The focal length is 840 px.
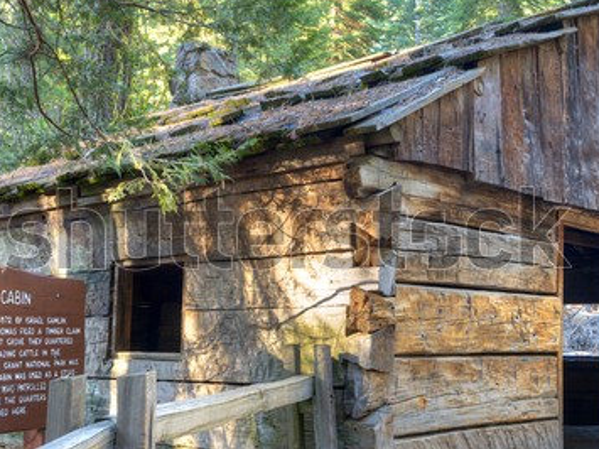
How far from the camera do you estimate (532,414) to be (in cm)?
729

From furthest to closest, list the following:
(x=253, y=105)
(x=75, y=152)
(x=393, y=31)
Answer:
(x=393, y=31) → (x=253, y=105) → (x=75, y=152)

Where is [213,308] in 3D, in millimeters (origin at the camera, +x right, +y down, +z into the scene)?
(-710, 690, 6901)

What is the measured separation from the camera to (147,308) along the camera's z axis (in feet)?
33.8

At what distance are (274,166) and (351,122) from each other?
1.03 m

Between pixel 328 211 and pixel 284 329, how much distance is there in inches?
38.2

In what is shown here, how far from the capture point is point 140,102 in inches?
323

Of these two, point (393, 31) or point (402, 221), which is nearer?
point (402, 221)

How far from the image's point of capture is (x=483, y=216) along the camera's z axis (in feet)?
23.0

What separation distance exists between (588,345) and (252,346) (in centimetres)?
1448

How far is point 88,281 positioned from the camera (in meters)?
7.97

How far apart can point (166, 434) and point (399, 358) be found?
250 cm

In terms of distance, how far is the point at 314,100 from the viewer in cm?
756

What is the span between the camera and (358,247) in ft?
19.6

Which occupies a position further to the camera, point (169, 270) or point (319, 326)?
point (169, 270)

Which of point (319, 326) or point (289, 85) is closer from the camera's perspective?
point (319, 326)

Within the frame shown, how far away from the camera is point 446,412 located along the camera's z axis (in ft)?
21.0

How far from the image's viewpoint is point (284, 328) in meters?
6.37

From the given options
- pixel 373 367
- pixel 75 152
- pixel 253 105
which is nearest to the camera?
pixel 373 367

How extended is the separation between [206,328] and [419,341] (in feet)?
5.96

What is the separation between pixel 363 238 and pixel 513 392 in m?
2.23

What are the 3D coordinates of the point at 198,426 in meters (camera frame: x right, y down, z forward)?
(-0.53, 1.05, 4.35)

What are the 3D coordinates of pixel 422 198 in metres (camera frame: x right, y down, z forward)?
(0.93, -0.20, 6.36)
